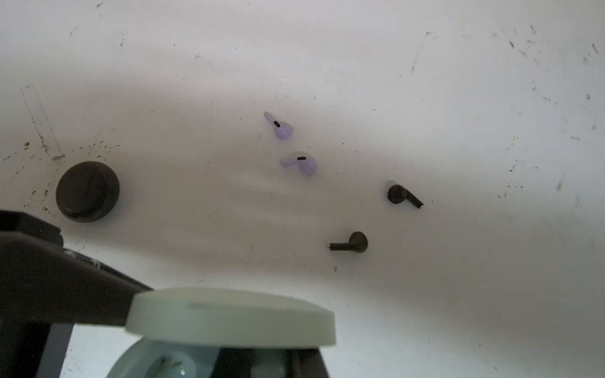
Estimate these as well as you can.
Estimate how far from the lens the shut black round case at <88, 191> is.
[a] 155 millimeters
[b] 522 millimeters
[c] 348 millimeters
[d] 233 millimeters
d
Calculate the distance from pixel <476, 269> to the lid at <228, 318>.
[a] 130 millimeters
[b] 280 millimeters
b
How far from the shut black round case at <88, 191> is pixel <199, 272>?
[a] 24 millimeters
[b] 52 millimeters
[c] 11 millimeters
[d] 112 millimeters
d
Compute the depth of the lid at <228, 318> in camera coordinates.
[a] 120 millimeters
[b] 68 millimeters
b
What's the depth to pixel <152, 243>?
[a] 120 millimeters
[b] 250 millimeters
b
